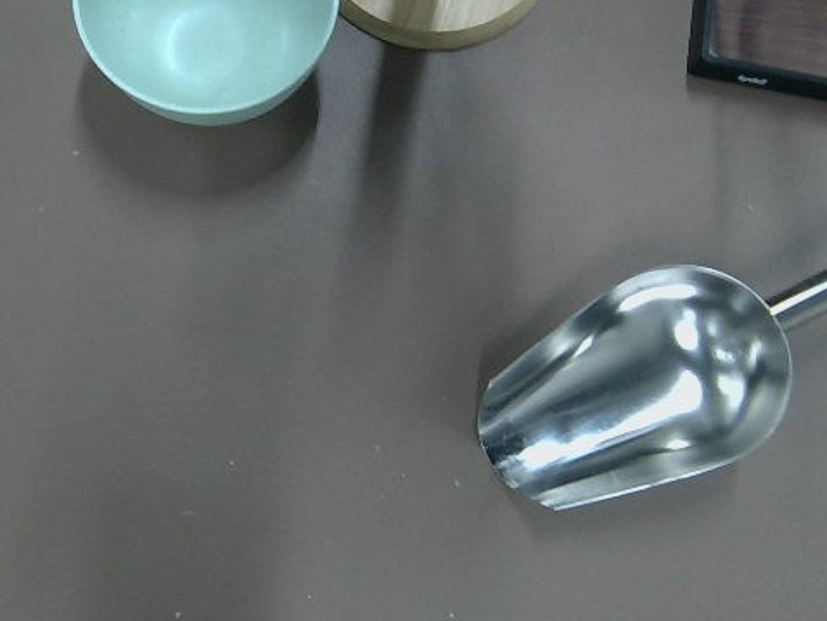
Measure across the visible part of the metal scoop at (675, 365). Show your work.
True span ≈ 9.8 cm
Edges: (649, 272), (705, 471)
Span in the image = √((705 - 649)² + (471 - 272)²) = 207 px
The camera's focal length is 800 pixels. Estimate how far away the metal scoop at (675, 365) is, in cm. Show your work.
Distance = focal length · true span / span in the image = 800 · 9.8 / 207 = 37.9 cm
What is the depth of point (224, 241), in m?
0.43
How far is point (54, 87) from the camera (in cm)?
45.2
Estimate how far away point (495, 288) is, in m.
0.43
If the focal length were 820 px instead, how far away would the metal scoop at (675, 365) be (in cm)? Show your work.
Distance = focal length · true span / span in the image = 820 · 9.8 / 207 = 38.8 cm
